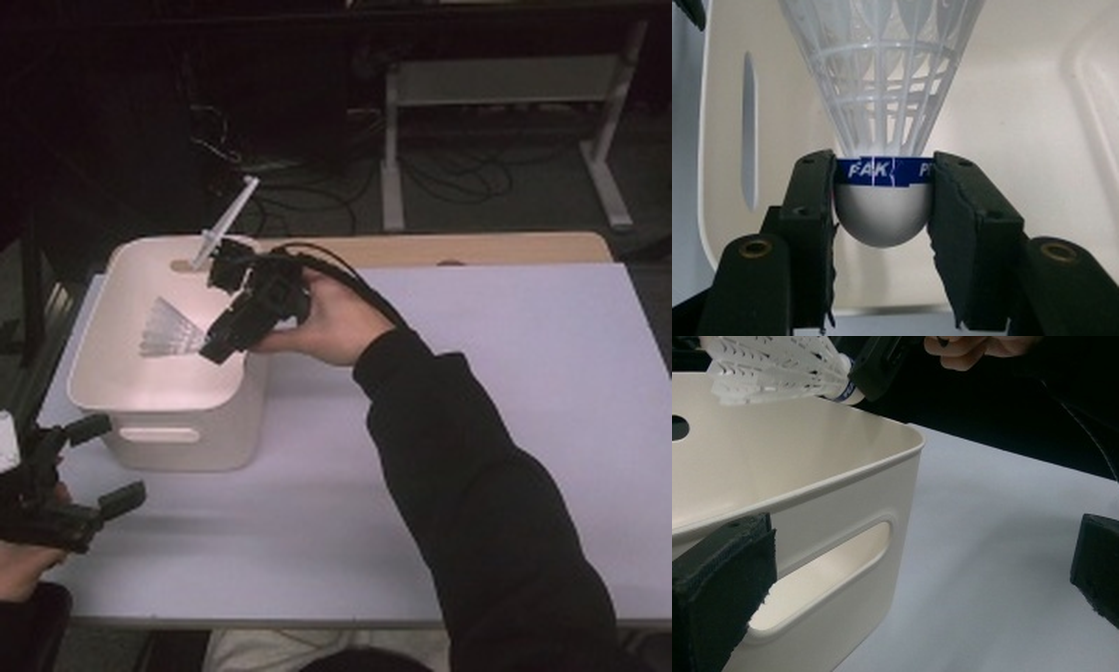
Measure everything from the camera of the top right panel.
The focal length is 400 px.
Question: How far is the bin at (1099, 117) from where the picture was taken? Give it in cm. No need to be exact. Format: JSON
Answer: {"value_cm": 30}

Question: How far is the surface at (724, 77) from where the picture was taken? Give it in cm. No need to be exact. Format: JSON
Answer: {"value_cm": 16}

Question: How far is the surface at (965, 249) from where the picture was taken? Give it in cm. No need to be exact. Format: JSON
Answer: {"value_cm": 8}

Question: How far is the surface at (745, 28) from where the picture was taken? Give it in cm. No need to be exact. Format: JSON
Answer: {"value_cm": 19}

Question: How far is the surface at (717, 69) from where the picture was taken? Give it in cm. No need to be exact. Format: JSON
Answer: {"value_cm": 16}

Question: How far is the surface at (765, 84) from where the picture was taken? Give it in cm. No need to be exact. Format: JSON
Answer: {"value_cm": 22}

